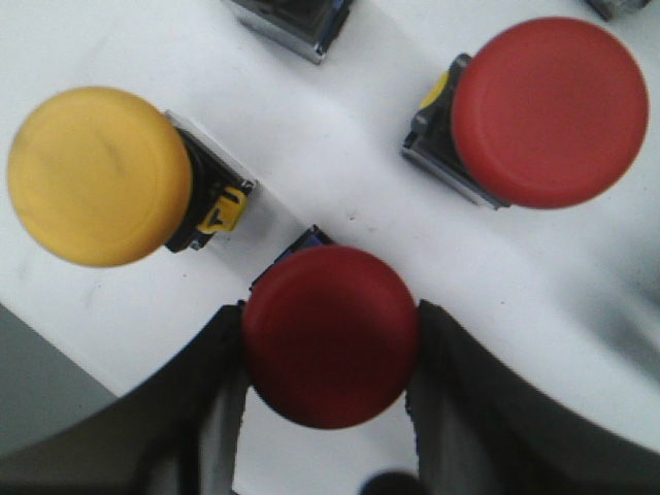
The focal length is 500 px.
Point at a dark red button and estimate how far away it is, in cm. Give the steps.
Location: (330, 335)
Edge pixels: (288, 418), (369, 254)
Size in the image = √((369 − 288)² + (418 − 254)²) = 183 px
Actual size ≈ 3.9 cm
Depth = focal length × actual size ÷ size in the image = 500 × 3.9 ÷ 183 = 10.7 cm
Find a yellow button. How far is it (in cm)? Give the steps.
Location: (98, 175)
Edge pixels: (100, 87), (100, 266)
Size in the image = 266 − 87 = 179 px
Actual size ≈ 3.8 cm
Depth = focal length × actual size ÷ size in the image = 500 × 3.8 ÷ 179 = 10.6 cm
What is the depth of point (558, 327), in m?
0.18
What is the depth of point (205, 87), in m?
0.17
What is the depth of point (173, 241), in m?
0.14
